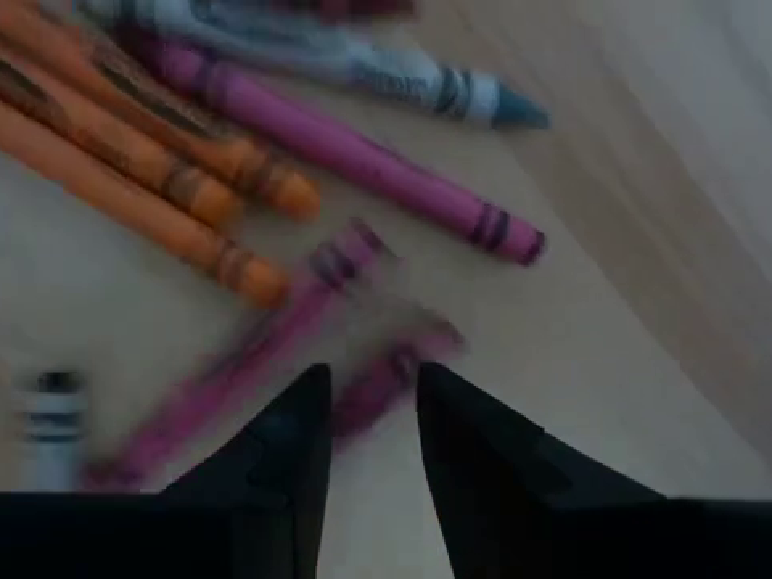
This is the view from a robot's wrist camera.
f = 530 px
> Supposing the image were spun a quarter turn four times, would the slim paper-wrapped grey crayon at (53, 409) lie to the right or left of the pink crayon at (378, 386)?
left
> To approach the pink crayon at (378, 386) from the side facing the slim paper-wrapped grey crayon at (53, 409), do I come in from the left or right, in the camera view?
left
